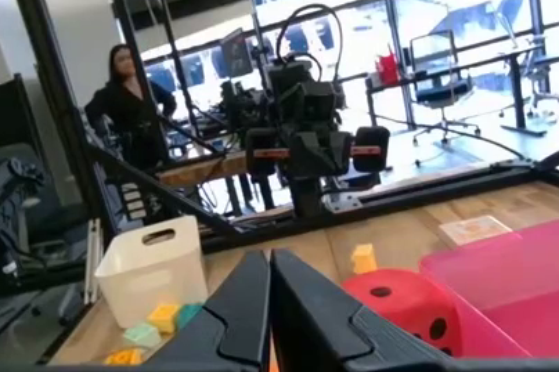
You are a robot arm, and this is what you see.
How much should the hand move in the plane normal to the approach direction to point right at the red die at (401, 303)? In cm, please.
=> It's 11.4 centimetres to the right and 13.4 centimetres down.
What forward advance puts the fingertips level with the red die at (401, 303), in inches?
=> About 7.5 inches, forward only.
